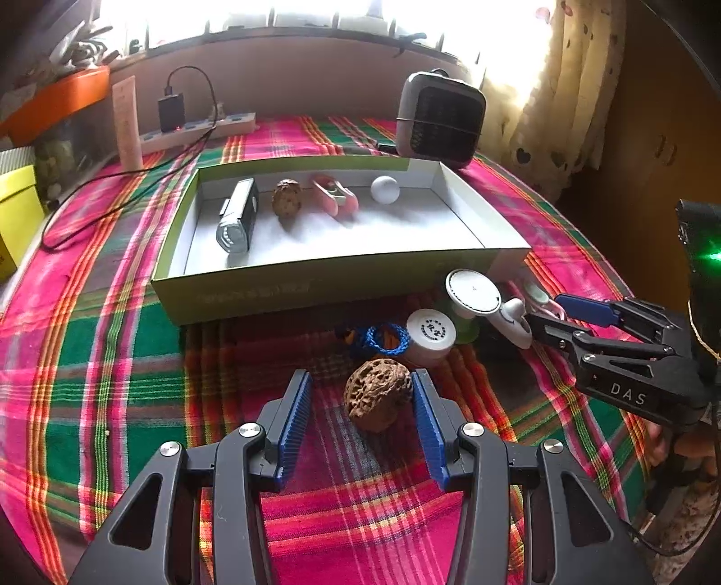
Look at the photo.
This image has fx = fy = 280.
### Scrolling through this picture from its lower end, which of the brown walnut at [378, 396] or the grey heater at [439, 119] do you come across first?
the brown walnut

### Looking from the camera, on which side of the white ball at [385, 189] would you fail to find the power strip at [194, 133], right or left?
right

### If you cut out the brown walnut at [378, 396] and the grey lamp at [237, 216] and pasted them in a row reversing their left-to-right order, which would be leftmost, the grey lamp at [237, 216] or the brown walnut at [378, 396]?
the brown walnut

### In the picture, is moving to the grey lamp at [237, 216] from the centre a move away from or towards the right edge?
away from

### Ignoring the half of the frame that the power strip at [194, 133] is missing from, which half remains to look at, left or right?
left

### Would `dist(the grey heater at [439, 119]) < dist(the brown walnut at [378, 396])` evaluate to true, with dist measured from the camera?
no

